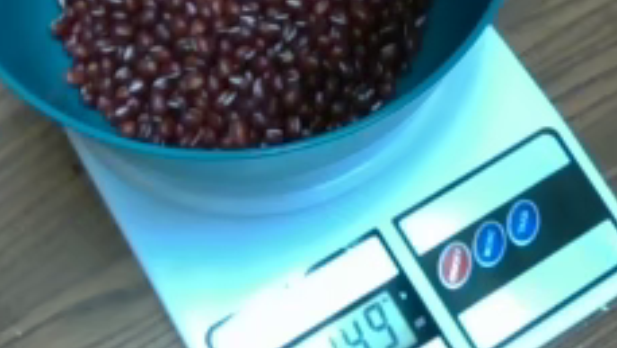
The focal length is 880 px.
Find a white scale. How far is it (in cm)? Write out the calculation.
Location: (359, 295)
Edge pixels: (176, 324), (548, 100)
Apparent size = sqrt((548 - 176)**2 + (324 - 100)**2) = 434 px
Real size ~ 15.2 cm
Distance = focal length * real size / apparent size = 880 * 15.2 / 434 = 30.8 cm
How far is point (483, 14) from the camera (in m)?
0.232
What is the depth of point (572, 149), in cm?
31.2
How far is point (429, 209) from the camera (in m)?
0.303
